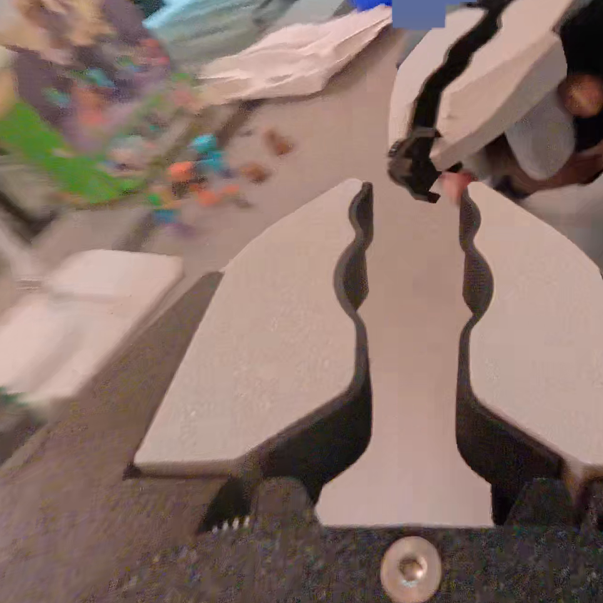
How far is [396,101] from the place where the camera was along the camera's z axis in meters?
0.161

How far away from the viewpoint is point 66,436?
0.077 m

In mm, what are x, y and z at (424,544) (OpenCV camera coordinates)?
(14, 24, 54)

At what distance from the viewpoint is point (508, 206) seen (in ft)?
0.344

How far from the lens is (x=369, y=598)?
52mm

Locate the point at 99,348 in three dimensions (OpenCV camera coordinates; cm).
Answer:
(-13.6, 2.6, 42.5)

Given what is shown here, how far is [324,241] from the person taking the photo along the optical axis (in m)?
0.102

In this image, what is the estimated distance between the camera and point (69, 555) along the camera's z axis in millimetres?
65

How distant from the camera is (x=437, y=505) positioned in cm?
22.1

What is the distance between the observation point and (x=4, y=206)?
153.7 cm

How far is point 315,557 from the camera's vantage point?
0.182 feet
